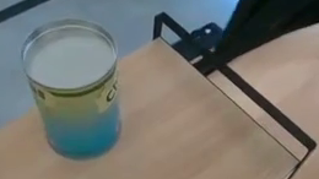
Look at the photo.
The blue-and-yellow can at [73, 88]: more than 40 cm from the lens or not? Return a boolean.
false
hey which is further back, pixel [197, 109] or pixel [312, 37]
pixel [312, 37]
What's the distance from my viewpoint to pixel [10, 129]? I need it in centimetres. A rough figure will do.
36 cm
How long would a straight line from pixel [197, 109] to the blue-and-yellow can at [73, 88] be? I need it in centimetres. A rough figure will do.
15 cm
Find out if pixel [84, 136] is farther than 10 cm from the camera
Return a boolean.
true
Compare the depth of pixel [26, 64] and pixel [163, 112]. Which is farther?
pixel [163, 112]
